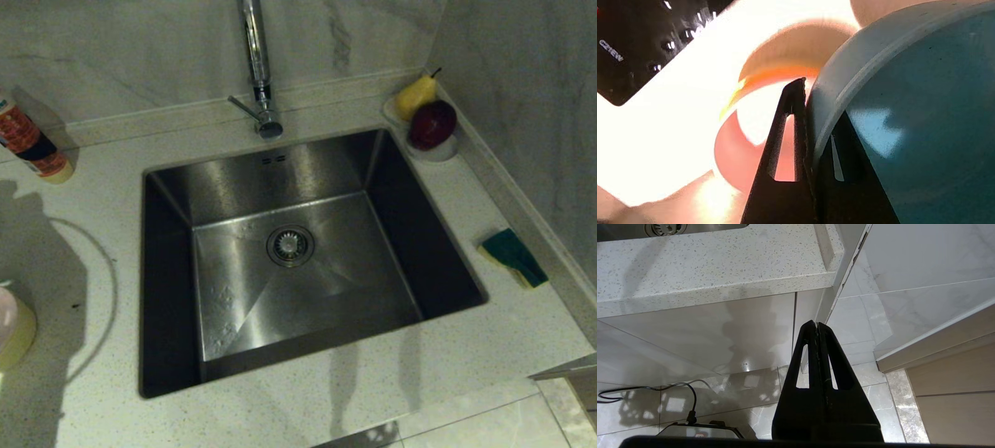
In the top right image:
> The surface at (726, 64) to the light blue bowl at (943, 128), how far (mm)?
Approx. 172 millimetres
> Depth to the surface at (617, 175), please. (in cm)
Approx. 31.5 centimetres
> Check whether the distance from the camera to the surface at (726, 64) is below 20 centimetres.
Nope
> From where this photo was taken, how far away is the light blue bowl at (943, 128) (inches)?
Approx. 6.3 inches
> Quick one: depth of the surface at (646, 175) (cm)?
Approx. 31.7 centimetres
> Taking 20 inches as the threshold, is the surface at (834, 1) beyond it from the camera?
Nope
